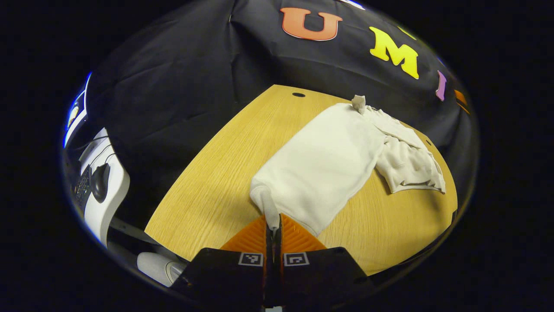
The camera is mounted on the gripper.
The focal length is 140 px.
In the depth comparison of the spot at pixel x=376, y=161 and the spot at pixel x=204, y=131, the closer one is the spot at pixel x=376, y=161.
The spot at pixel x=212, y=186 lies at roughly 17.1 centimetres from the camera.
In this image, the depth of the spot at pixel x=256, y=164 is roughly 20.8 centimetres.
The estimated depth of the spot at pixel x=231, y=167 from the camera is 20.0 centimetres.
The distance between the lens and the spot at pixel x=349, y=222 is 14.6 centimetres.
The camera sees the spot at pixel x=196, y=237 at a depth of 11.6 centimetres.
